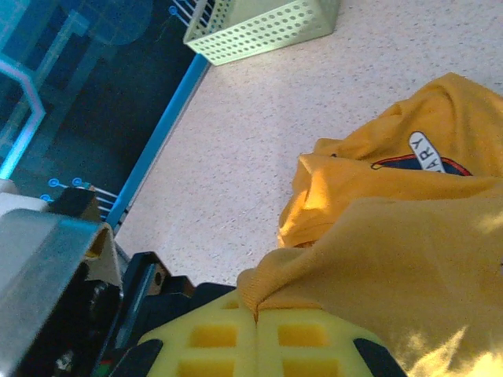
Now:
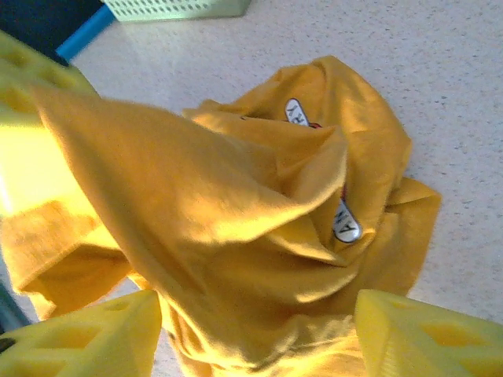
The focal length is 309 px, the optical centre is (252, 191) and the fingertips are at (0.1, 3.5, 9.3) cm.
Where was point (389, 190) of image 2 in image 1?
out of view
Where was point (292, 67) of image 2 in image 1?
[411, 100]
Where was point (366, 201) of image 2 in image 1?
out of view
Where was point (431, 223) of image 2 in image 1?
out of view
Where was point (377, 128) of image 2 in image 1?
out of view
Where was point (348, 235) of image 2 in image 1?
out of view
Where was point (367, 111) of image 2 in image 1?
out of view
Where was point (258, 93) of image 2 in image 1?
[376, 129]
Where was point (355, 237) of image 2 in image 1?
out of view
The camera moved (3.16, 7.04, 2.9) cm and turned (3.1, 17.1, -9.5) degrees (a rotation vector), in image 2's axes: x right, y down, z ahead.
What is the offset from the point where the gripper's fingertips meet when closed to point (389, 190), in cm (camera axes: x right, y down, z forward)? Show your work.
Match in image 1: out of view, so can't triangulate
Depth by eye ~ 24.6 cm
Right of the camera = (x - centre x) * depth / focal length = (389 - 252) * 24.6 / 309 = 10.9 cm
Down from the camera = (y - centre y) * depth / focal length = (190 - 191) * 24.6 / 309 = -0.1 cm
Offset = (right, down, depth) - fingertips = (10.9, -0.1, 24.6) - (0.1, 3.5, 9.3) = (10.8, -3.6, 15.3) cm
Between the fingers? no
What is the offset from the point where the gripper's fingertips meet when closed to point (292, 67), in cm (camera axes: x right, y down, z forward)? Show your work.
Match in image 1: (411, 100)
Lens distortion: small
Corrected for the turn = (411, 100) rotated by (-3.1, -17.1, 9.5) degrees = (316, 143)
Disparity in y = 143 - 67 = 76 px
Pixels from centre = 143 - 191 = -48 px
Depth = (focal length * move down - pixels from centre * move ahead) / disparity = (309 * 7.04 - (-48) * 2.9) / 76 = (2175.36 - (-139.2)) / 76 = 2314.56 / 76 = 30.5 cm
Right of the camera = (x - centre x) * depth / focal length = (292 - 252) * 30.5 / 309 = 3.9 cm
Down from the camera = (y - centre y) * depth / focal length = (67 - 191) * 30.5 / 309 = -12.2 cm
Offset = (right, down, depth) - fingertips = (3.9, -12.2, 30.5) - (0.1, 3.5, 9.3) = (3.8, -15.7, 21.2) cm
Between the fingers? no
